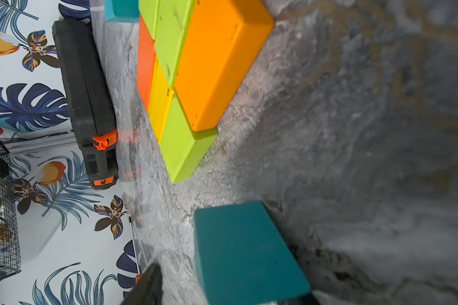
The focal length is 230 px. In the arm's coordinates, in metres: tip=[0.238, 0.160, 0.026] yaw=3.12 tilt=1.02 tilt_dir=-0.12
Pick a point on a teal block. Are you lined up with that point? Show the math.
Teal block: pixel (244, 257)
Spot straight below the gripper: (266, 251)
Error right in the picture ≈ 0.015 m (measured parallel to the ground, though from here the point appears left of the landing spot)
Error up in the picture ≈ 0.024 m (measured parallel to the ground, though from here the point appears below the landing spot)
Picture right, in the arm's axes = (cos(yaw), sin(yaw)) = (cos(3.12), sin(3.12)) = (-1.000, 0.022)
Picture up, in the arm's axes = (-sin(yaw), cos(yaw)) = (-0.022, -1.000)
Move = error right · picture right + error up · picture up = 0.015 · (-1.000, 0.022) + 0.024 · (-0.022, -1.000) = (-0.016, -0.024) m
New position = tip + move = (0.238, 0.160) + (-0.016, -0.024) = (0.222, 0.136) m
Length of the move = √((-0.016)² + (-0.024)²) = 0.029 m
Lined up (within 0.02 m)? 0.029 ≥ 0.02, so no
